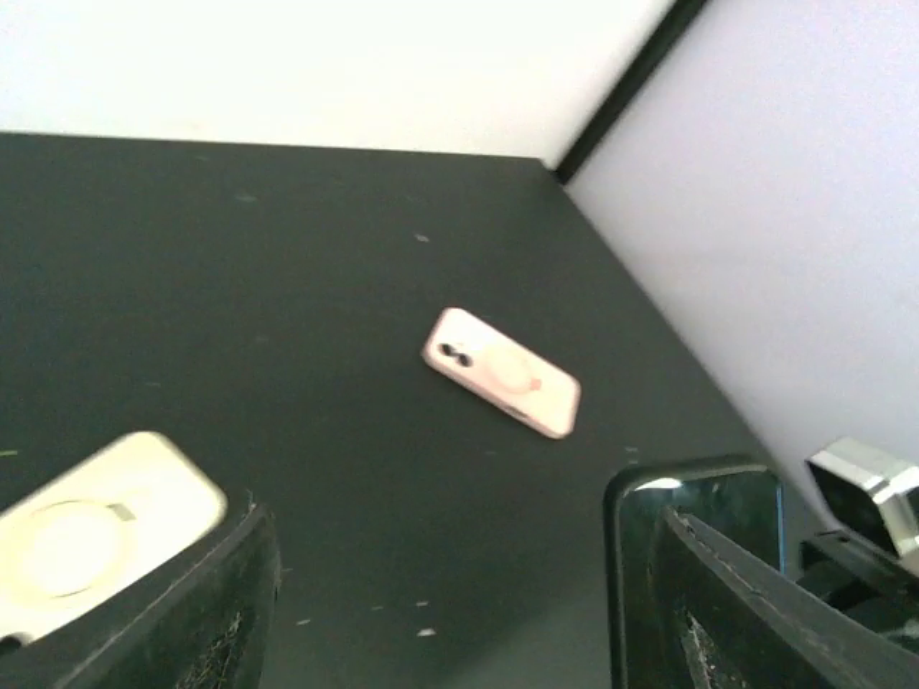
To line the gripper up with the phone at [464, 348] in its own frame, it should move 0.1 inches left and 5.9 inches down.
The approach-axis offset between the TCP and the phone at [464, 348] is 15.4 inches.
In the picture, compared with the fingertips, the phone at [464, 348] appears higher.
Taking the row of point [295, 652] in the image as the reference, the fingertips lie above it.
